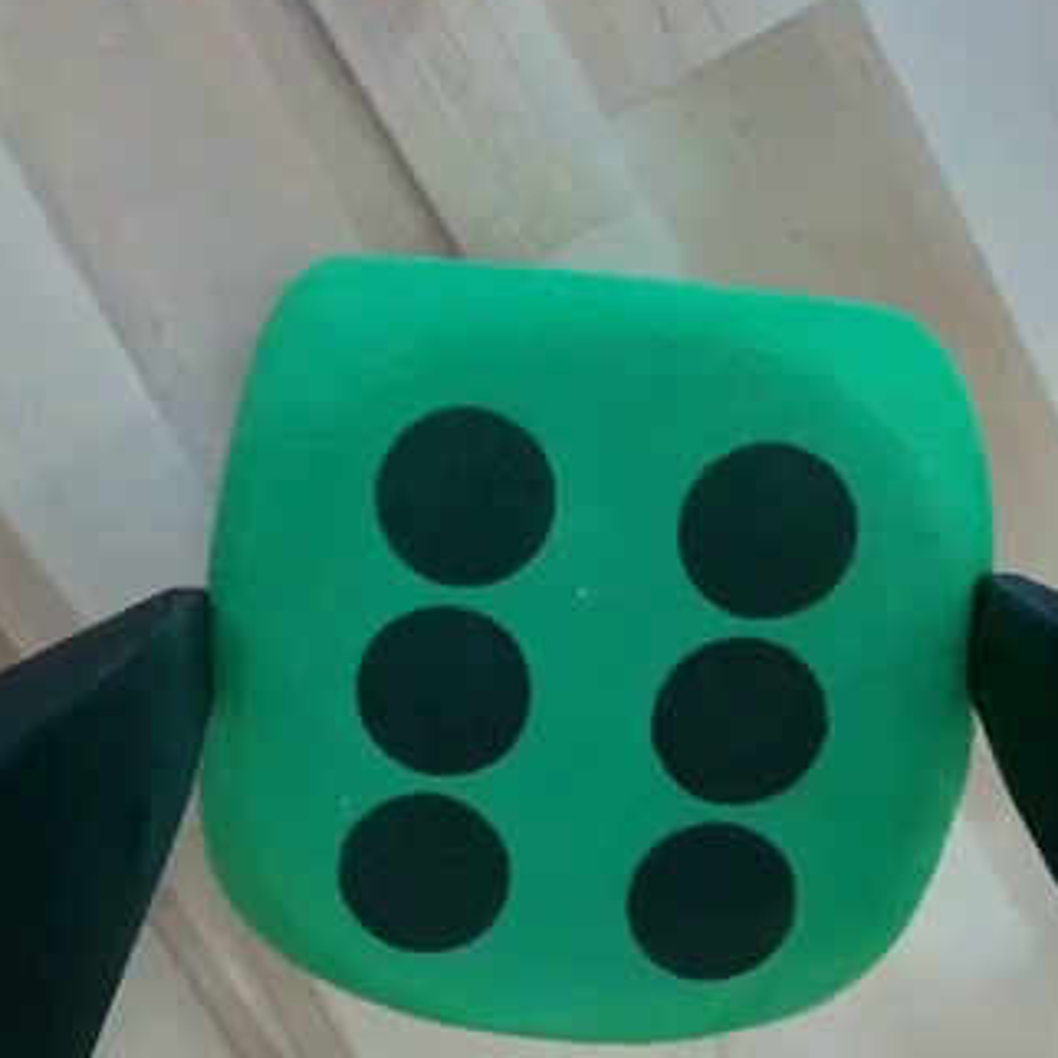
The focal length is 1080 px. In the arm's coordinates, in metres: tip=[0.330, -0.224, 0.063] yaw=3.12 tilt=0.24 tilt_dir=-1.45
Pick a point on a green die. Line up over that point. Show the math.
Green die: pixel (602, 543)
Where the gripper would land: (615, 646)
Offset right in the picture ≈ -0.002 m
Offset up in the picture ≈ 0.012 m
Picture right, in the arm's axes = (cos(yaw), sin(yaw)) = (cos(3.12), sin(3.12)) = (-1.000, 0.022)
Picture up, in the arm's axes = (-sin(yaw), cos(yaw)) = (-0.022, -1.000)
Move = offset right * picture right + offset up * picture up = -0.002 * (-1.000, 0.022) + 0.012 * (-0.022, -1.000) = (0.002, -0.012) m
Target = tip + move = (0.330, -0.224) + (0.002, -0.012) = (0.332, -0.236) m
Distance to move = sqrt(0.002^2 + (-0.012)^2) = 0.012 m
Lined up before the move (within 0.02 m)? 0.012 < 0.02, so yes
